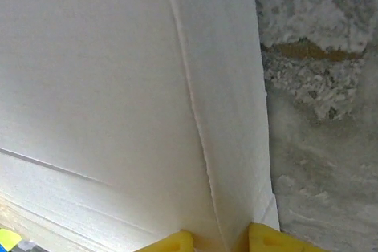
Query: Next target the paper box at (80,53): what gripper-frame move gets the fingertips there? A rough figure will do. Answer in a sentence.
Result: I can touch the paper box at (80,53) with my fingertips by moving 4 cm to the left, 5 cm up and 1 cm forward.
